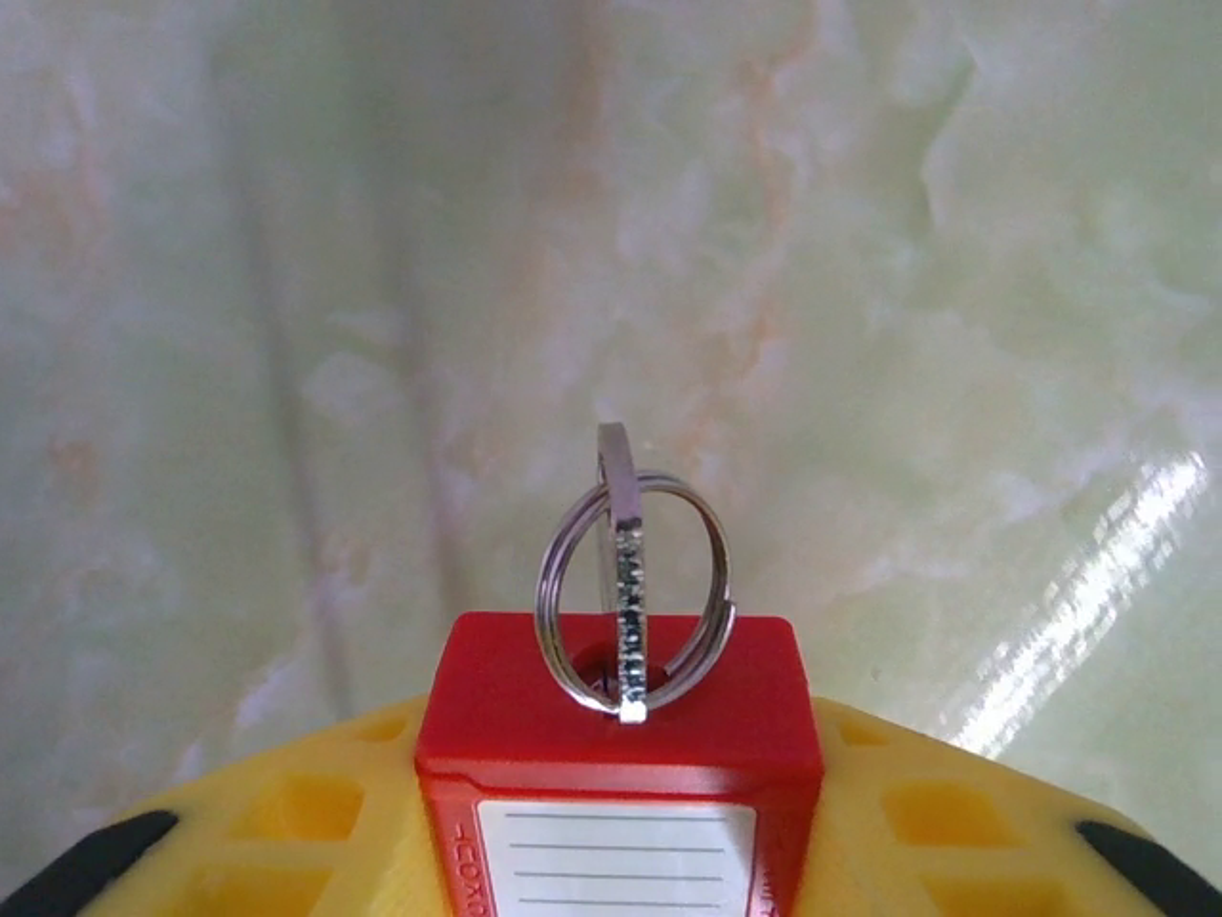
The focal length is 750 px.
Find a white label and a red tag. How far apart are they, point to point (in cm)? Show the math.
White label: at (615, 854), depth ≈ 7.2 cm
Red tag: at (619, 753), depth ≈ 6.8 cm
Offset across the image ≈ 1.2 cm
Depth offset = 7.2 - 6.8 = 0.4 cm
Total distance = √(offset across the image² + depth offset²) = √(1.2² + 0.4²) = 1.3 cm
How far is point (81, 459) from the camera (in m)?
0.142
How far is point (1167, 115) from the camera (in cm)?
11.7
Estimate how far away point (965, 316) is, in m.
0.121
